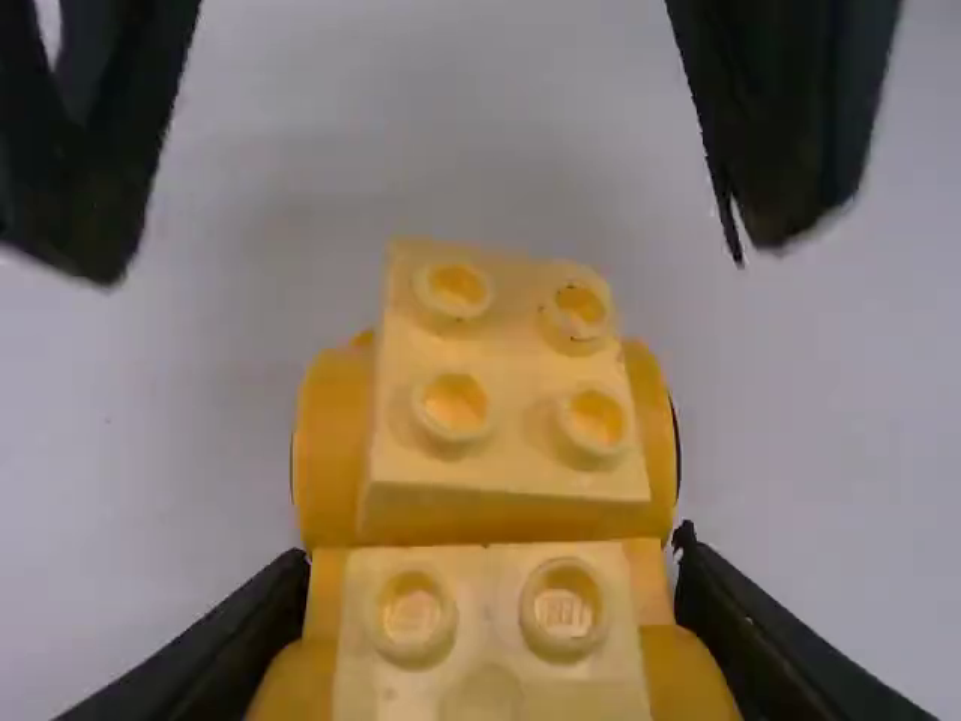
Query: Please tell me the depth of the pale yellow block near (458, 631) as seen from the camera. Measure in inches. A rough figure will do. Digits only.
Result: 2
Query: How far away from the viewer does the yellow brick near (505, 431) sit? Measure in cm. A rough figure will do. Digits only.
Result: 6
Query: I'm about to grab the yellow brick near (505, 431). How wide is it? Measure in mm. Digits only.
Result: 29
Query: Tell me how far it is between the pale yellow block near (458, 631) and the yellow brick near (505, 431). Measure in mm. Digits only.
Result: 21
